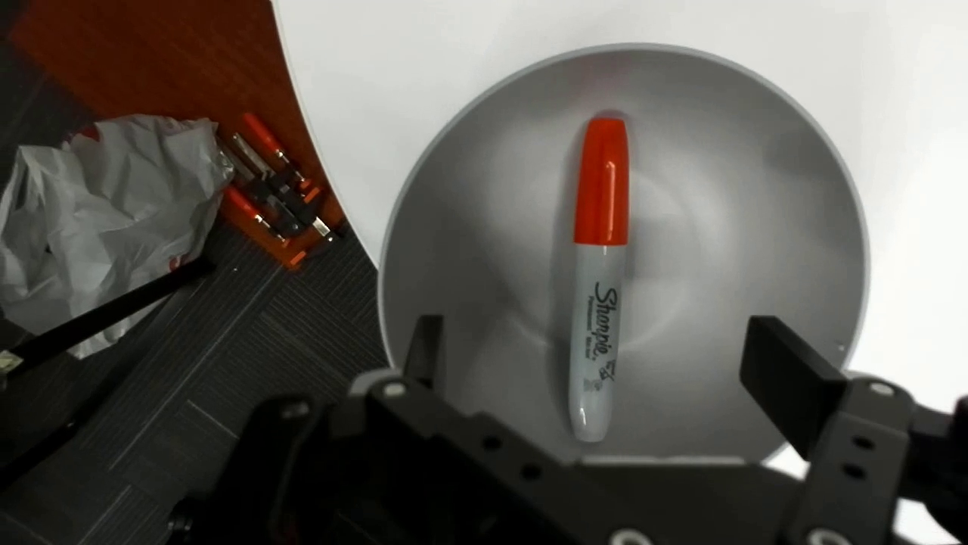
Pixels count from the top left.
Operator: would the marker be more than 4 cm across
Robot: no
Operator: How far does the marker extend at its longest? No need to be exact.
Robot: 14 cm
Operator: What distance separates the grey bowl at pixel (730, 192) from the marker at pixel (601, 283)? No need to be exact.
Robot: 7 cm
